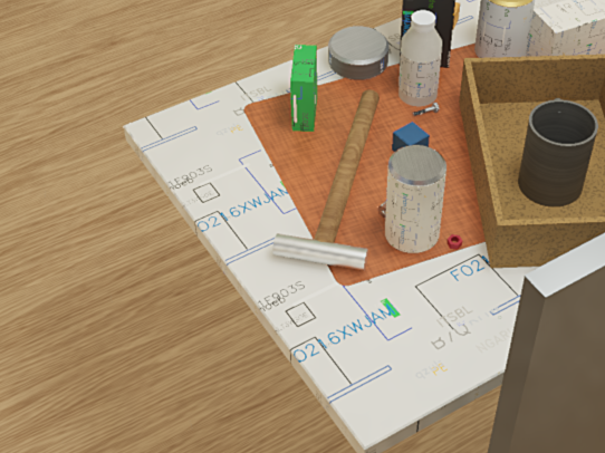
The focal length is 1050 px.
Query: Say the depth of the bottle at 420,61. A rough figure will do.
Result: roughly 138 centimeters
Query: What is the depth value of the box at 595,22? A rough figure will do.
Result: roughly 142 centimeters
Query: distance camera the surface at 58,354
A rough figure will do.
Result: roughly 194 centimeters
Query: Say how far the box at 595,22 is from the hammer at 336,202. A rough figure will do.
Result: roughly 45 centimeters
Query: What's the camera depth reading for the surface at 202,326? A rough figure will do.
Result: roughly 197 centimeters
